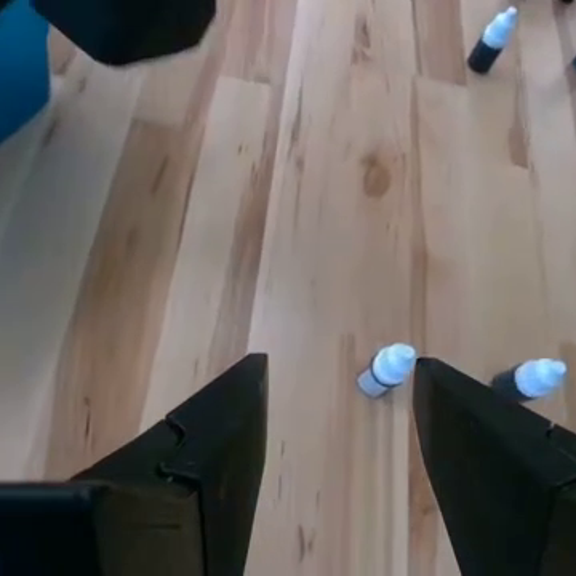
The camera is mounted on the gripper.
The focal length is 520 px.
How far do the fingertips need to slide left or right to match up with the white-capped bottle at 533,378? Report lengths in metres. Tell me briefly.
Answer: That's 0.103 meters right.
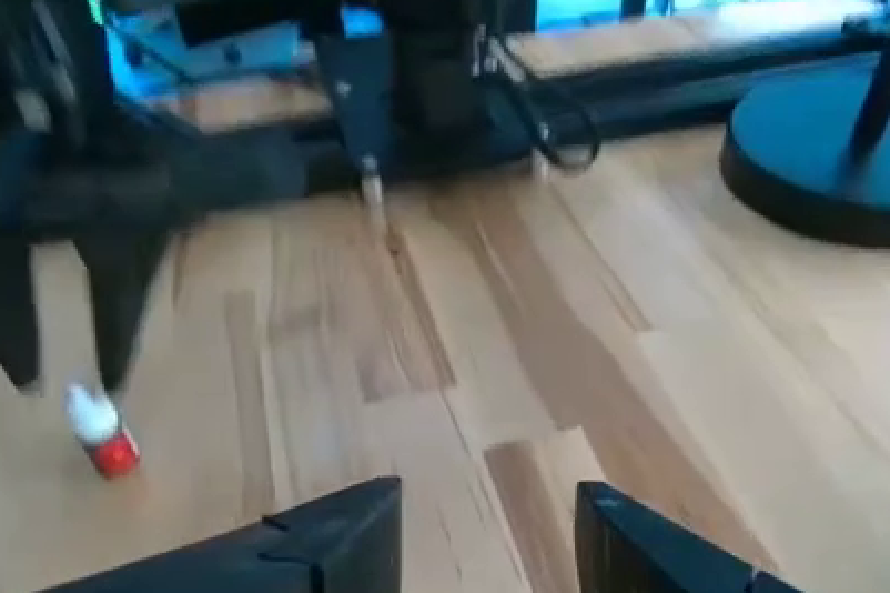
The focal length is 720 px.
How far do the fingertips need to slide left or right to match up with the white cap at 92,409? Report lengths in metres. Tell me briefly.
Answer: That's 0.144 meters left.
